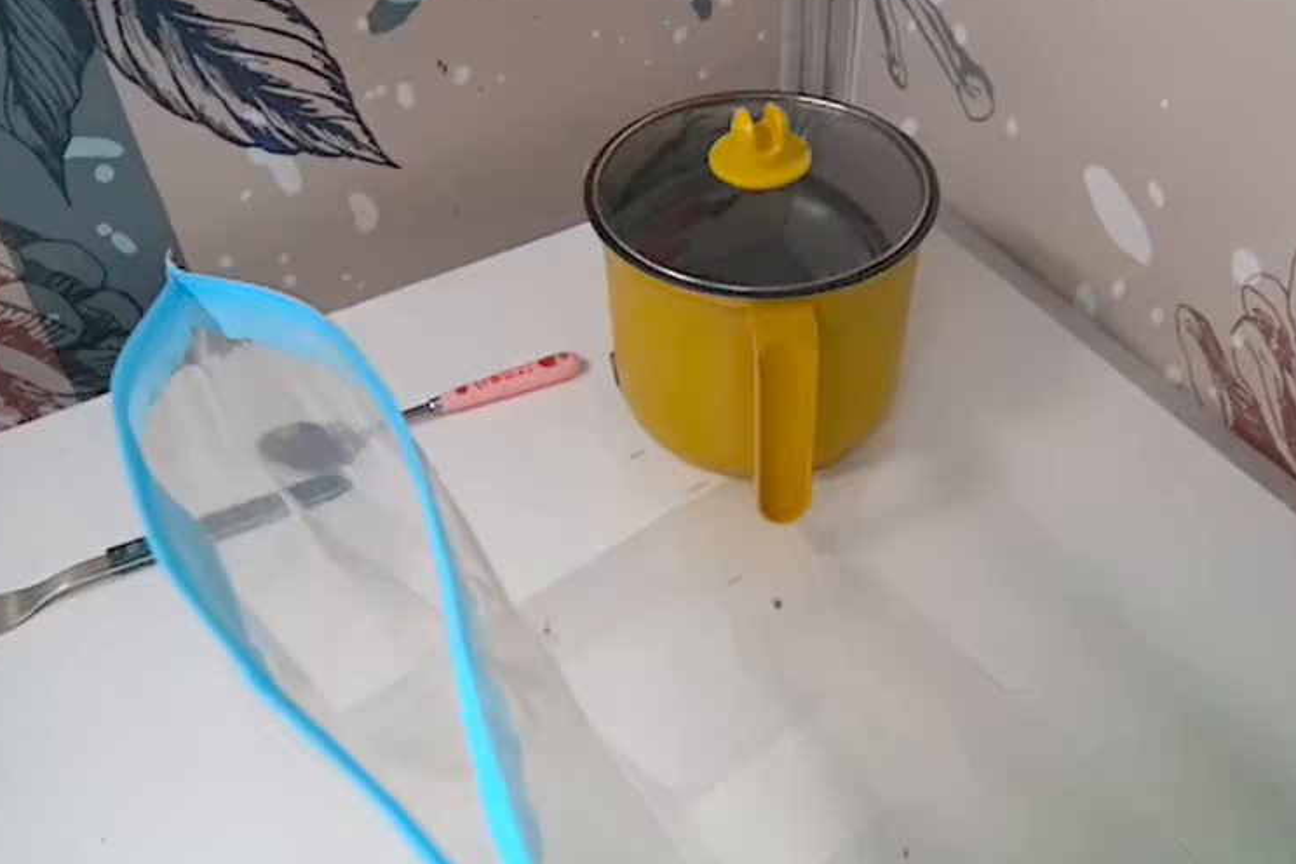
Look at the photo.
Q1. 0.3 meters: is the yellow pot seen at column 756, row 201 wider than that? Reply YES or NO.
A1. NO.

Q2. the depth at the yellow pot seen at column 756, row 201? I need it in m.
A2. 0.558 meters.

